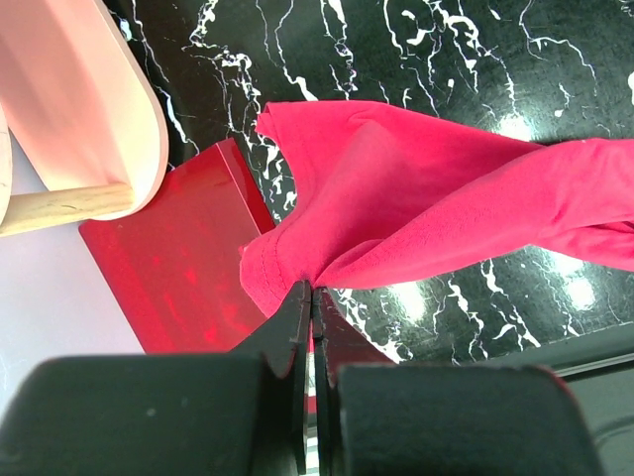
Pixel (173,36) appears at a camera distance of 387 mm.
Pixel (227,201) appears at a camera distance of 404 mm.
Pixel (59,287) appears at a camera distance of 434 mm.
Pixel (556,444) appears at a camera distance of 30 mm.
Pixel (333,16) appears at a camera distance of 343 mm.
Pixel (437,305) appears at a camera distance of 383 mm.
